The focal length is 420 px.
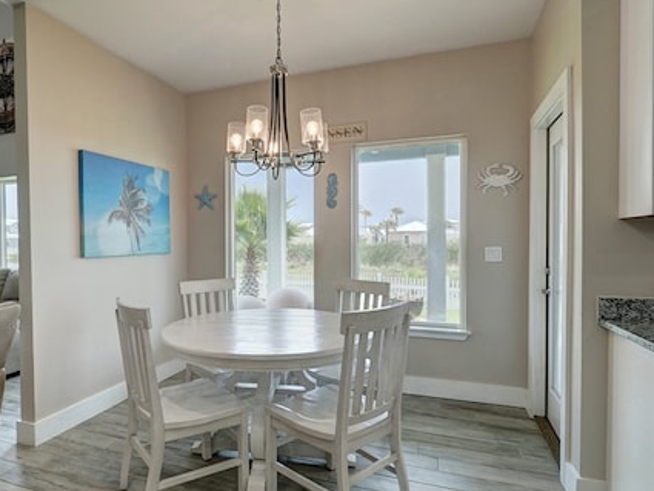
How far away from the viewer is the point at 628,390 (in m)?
1.93

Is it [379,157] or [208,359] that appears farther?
[379,157]

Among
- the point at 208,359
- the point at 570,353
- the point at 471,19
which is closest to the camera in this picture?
the point at 208,359

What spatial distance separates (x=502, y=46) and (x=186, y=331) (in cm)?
308

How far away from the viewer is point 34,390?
2363 millimetres

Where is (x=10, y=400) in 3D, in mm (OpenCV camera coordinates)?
(-2577, 1267, 3027)

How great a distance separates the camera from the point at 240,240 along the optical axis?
4011mm

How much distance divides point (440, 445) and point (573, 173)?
1.73 m

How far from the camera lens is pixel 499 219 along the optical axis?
134 inches

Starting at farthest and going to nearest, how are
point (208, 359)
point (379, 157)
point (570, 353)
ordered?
point (379, 157) → point (570, 353) → point (208, 359)

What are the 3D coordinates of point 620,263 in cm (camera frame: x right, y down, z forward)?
(130, 8, 212)

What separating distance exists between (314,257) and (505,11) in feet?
7.29

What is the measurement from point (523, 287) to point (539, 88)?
140cm

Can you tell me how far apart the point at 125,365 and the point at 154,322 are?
1888 mm

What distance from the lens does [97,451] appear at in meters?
2.34

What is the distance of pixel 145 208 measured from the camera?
3.41 meters

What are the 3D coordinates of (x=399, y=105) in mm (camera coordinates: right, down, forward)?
(562, -1153, 3583)

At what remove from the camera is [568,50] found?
2.36 metres

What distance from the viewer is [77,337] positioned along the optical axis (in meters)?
2.72

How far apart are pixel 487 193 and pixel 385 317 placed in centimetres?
205

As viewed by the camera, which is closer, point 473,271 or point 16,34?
point 16,34

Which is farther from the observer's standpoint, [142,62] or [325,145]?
[142,62]

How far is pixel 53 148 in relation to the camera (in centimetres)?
251
